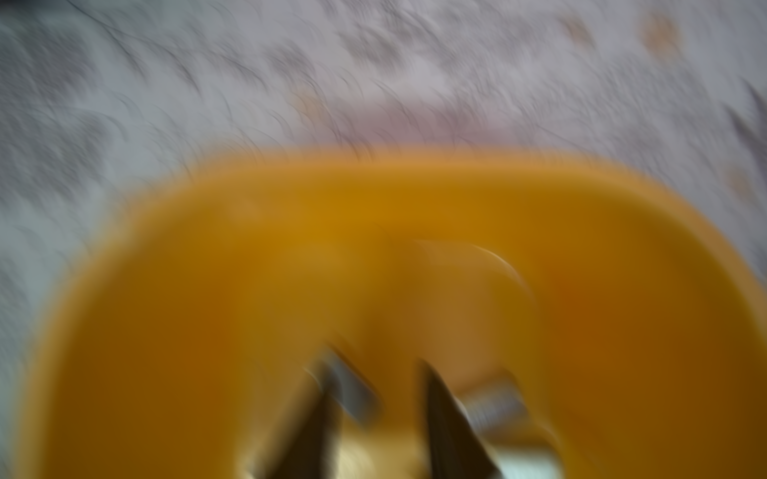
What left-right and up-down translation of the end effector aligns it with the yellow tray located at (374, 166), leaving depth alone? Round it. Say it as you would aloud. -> Left zero centimetres; up seven centimetres.
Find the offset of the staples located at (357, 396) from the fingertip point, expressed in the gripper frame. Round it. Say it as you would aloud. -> Left one centimetre; down two centimetres; forward one centimetre.
